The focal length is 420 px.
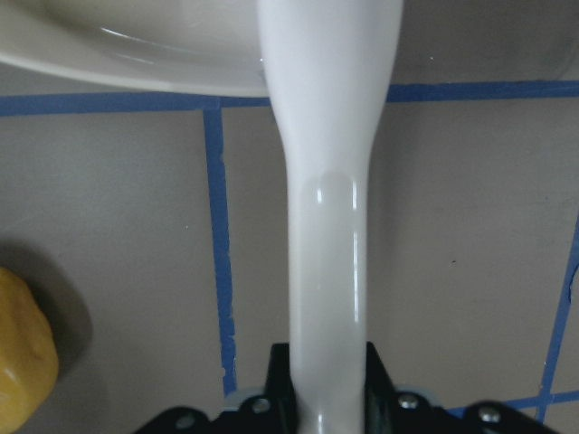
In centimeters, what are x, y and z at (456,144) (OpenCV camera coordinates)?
(9.9, -4.3, 25.5)

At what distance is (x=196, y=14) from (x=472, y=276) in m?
0.24

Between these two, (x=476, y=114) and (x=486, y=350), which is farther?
(x=486, y=350)

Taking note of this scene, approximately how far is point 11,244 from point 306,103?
0.20 meters

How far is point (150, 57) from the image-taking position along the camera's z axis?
20.8 cm

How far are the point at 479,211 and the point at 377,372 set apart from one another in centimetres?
17.7

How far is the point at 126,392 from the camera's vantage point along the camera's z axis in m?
0.28

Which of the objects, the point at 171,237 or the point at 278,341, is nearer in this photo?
the point at 171,237

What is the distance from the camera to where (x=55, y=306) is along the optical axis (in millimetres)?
251

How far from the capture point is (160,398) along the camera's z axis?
28.2cm

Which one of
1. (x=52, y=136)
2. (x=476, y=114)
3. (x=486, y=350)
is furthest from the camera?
(x=486, y=350)

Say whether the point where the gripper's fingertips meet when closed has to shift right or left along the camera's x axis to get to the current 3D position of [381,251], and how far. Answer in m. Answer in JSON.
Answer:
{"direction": "right", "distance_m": 0.045}

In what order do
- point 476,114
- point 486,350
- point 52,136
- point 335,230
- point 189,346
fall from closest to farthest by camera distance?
point 335,230 → point 52,136 → point 476,114 → point 189,346 → point 486,350

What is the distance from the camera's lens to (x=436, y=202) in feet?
0.87

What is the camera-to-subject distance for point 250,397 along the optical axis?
4.50 inches

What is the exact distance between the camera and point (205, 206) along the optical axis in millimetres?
245

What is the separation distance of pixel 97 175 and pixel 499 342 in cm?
29.7

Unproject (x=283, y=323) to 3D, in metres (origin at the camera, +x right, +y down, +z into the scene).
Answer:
(-0.007, 0.072, 0.278)

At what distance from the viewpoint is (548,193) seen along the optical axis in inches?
10.87

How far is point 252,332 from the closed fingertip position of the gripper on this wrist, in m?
0.12

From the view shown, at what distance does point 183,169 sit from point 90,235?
0.07m

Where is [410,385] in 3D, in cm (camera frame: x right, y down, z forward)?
(8.6, 12.7, 31.0)

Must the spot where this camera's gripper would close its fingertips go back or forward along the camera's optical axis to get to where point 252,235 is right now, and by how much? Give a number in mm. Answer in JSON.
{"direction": "forward", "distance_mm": 95}

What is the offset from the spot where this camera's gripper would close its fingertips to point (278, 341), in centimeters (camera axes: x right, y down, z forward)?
(-2.2, 2.5, 12.2)

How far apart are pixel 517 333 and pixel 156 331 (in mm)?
258

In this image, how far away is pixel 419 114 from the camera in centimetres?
24.6

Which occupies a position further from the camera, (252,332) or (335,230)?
(252,332)
